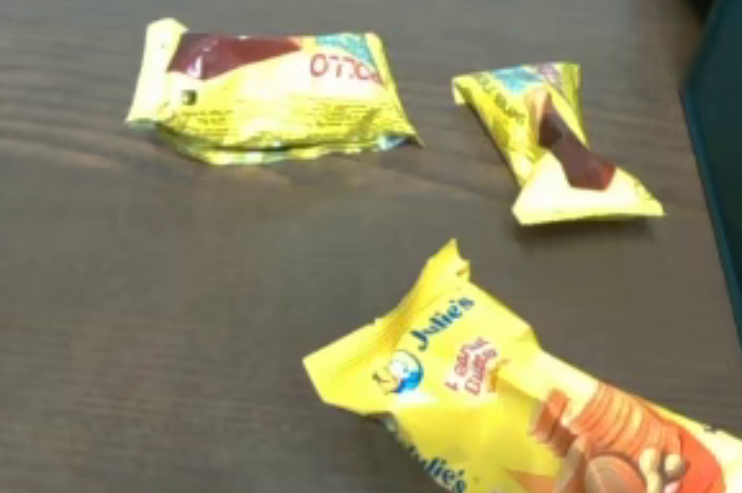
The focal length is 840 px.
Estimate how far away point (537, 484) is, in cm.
21.6
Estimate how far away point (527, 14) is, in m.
0.402
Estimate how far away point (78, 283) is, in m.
0.274
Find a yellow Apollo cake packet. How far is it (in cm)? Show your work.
Pixel: (247, 96)
Edges: (137, 87), (400, 107)
Size in the image = √((400 − 137)² + (107 − 87)²) = 264 px
Real size ≈ 9.7 cm
Depth = focal length × real size ÷ size in the image = 840 × 9.7 ÷ 264 = 30.9 cm
